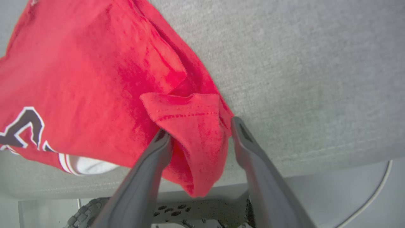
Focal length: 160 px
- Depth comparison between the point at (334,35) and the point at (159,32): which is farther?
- The point at (159,32), it's more distant.
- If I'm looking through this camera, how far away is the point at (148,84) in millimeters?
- Its depth is about 132 millimetres.
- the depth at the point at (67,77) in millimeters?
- It's about 157 millimetres away.
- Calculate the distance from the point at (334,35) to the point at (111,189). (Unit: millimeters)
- They're about 239 millimetres apart.
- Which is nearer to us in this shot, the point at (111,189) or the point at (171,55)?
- The point at (171,55), by the look of it.
